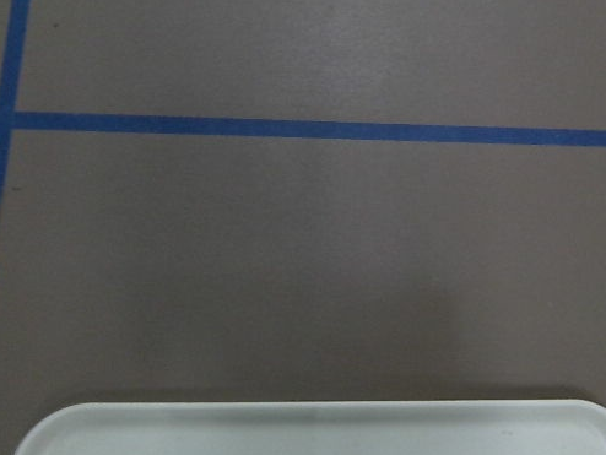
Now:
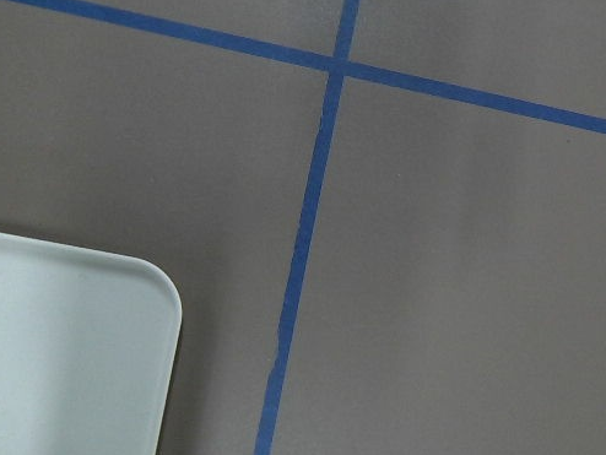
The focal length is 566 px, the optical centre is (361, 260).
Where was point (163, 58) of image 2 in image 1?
[529, 167]
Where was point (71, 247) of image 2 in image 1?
[491, 399]
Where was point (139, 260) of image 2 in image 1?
[570, 399]
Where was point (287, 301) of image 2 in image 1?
out of view
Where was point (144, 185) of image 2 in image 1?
[543, 311]
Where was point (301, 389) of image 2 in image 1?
out of view
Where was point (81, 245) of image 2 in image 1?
[493, 394]
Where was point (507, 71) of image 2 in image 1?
out of view
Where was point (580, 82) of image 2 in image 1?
out of view
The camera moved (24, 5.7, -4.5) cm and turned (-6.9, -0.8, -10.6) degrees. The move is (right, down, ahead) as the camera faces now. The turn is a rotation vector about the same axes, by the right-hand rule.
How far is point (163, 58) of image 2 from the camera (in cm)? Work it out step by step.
Same point in image 1: (529, 167)
Lens distortion: small
Without the rotation = (529, 167) rotated by (6.9, 0.8, 10.6) degrees = (563, 130)
Shift in x = 563 - 163 = 400 px
Pixels from centre = 563 - 361 = 202 px
Depth = (focal length * move right - pixels from centre * move ahead) / shift = (566 * 24 - 202 * (-4.5)) / 400 = (13584 - (-909)) / 400 = 14493 / 400 = 36.2 cm
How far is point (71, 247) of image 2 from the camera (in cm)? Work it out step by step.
Same point in image 1: (491, 399)
Lens distortion: small
Without the rotation = (491, 399) rotated by (6.9, 0.8, 10.6) degrees = (475, 351)
Shift in x = 475 - 71 = 404 px
Pixels from centre = 475 - 361 = 114 px
Depth = (focal length * move right - pixels from centre * move ahead) / shift = (566 * 24 - 114 * (-4.5)) / 404 = (13584 - (-513)) / 404 = 14097 / 404 = 34.9 cm
